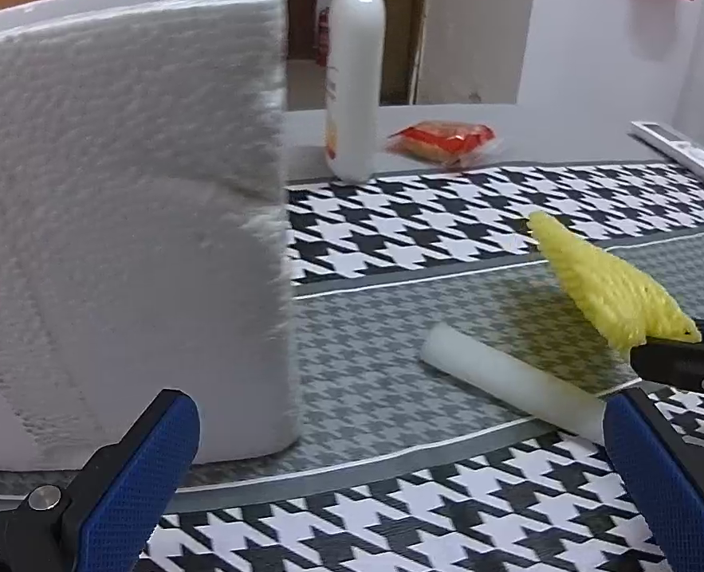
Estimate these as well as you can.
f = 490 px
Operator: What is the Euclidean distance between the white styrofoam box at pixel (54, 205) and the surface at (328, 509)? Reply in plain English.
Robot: About 13.6 cm, straight-line.
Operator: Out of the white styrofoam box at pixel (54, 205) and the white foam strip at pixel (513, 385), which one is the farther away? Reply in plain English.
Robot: It's the white foam strip.
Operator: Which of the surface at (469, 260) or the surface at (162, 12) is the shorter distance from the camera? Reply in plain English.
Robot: That would be the surface at (162, 12).
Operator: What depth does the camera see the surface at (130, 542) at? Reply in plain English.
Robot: The surface at (130, 542) sits about 7.7 cm away.
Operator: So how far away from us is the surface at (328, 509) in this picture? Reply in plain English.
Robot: 16.9 cm, roughly.
